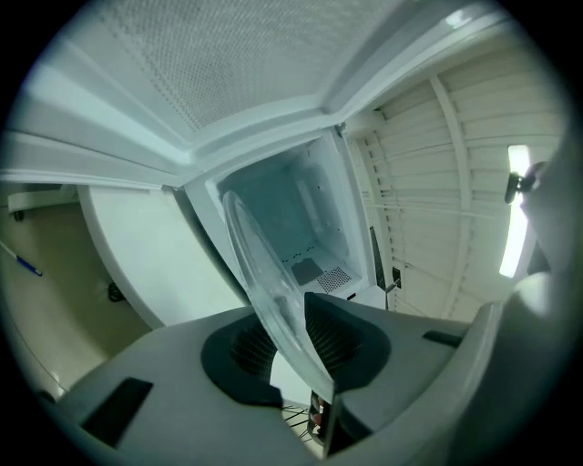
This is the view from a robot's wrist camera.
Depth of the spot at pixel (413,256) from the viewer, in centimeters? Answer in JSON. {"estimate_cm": 209}
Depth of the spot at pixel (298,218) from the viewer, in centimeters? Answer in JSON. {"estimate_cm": 48}
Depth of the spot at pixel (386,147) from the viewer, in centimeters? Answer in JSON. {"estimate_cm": 165}
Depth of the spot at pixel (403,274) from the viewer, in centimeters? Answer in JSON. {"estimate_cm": 253}
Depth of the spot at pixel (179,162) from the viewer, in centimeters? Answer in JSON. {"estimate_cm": 10}
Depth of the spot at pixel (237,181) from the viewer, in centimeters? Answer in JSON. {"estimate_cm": 36}
